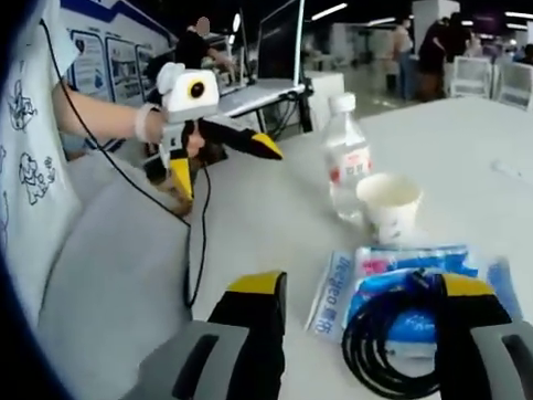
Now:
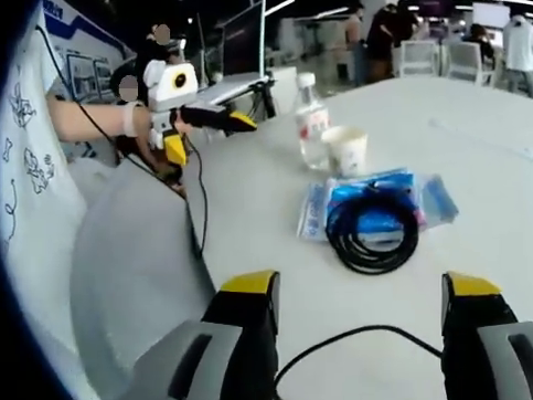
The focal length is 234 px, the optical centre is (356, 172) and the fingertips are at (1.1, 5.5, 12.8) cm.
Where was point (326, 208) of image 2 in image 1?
[348, 302]
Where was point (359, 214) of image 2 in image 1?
[393, 318]
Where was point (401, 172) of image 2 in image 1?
[458, 252]
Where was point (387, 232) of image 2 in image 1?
[426, 344]
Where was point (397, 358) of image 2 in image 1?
out of view
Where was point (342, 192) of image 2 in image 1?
[375, 283]
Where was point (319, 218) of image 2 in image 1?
[338, 308]
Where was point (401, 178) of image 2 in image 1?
[456, 262]
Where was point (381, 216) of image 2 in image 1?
[422, 319]
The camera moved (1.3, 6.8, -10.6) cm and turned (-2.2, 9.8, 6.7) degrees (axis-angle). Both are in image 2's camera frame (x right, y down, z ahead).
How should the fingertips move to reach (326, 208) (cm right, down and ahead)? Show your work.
Same point in image 1: (348, 302)
Lens distortion: too large to triangulate
Depth by eye ≈ 30.1 cm
Right of the camera = (x − centre x) × depth ÷ focal length = (326 − 356) × 30.1 ÷ 234 = -3.9 cm
Down from the camera = (y − centre y) × depth ÷ focal length = (208 − 172) × 30.1 ÷ 234 = 4.6 cm
Offset = (right, down, depth) − fingertips = (-3.9, 4.6, 30.1) − (1.1, 5.5, 12.8) = (-5.0, -0.9, 17.3) cm
Would closing now pinch that exact spot? no
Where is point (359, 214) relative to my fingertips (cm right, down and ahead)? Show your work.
Same point in image 1: (393, 318)
Lens distortion: too large to triangulate
Depth by eye ≈ 29.8 cm
Right of the camera ≈ 0.4 cm
Down from the camera ≈ 5.5 cm
Offset = (right, down, depth) − fingertips = (0.4, 5.5, 29.8) − (1.1, 5.5, 12.8) = (-0.7, 0.0, 17.0) cm
Would closing now pinch that exact spot? no
